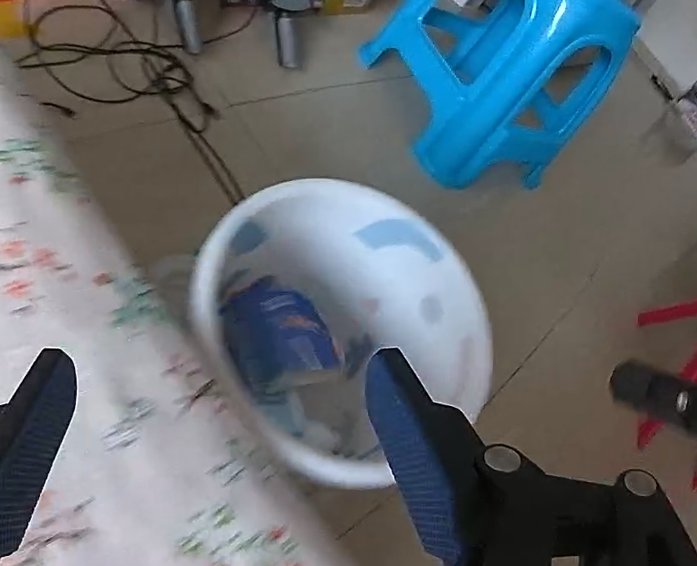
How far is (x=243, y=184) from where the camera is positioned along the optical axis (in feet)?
2.334

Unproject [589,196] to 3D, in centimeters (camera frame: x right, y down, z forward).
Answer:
(68.9, -21.7, 131.7)

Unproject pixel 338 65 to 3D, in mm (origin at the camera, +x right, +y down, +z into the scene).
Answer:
(-8, -438, 976)

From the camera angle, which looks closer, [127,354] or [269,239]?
[127,354]

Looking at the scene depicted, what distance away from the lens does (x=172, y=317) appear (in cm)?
23.1

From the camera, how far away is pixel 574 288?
1.060m

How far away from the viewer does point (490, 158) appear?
0.925 meters

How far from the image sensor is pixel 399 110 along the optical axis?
101.5cm

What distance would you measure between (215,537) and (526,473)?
0.155 meters

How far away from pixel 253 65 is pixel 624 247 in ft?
3.664

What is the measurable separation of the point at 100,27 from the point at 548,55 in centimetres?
74.7

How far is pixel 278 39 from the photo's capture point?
2.847 ft

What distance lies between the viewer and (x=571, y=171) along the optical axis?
52.31 inches

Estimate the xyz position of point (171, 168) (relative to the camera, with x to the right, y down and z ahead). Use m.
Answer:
(-0.240, -0.155, 0.655)

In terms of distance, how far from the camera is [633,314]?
3.868 feet

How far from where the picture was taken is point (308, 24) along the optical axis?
993mm

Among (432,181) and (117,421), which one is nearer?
(117,421)

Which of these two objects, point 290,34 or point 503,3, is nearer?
point 290,34

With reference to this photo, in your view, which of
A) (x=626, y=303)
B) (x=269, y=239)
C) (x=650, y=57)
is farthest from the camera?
(x=650, y=57)

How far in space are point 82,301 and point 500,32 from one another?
1101 mm

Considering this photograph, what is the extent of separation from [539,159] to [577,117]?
129mm

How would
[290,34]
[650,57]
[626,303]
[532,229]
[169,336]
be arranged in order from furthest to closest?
[650,57], [626,303], [532,229], [290,34], [169,336]

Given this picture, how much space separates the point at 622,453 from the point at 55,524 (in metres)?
1.072
